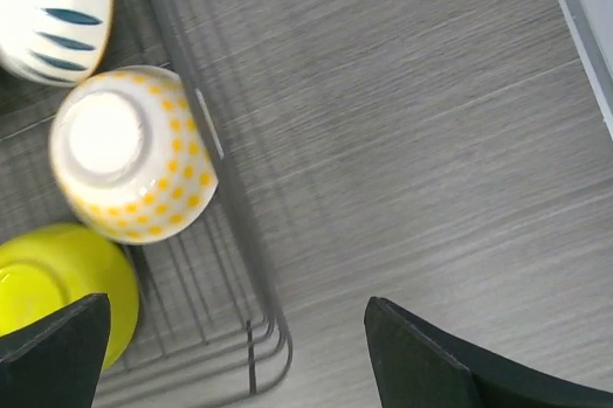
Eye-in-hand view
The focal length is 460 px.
**Exceeds 4.4 centimetres in width: the dotted bowl at <130, 161>?
a: Yes
b: No**
a

**What's the length of the vector from the white ribbed bowl at <47, 16> to the yellow-green bowl at <42, 270>?
a: 26.3 centimetres
b: 14.3 centimetres**
b

**I want to know how far the yellow-green bowl at <42, 270> is from the camera.
a: 13.1 centimetres
b: 27.5 centimetres**
b

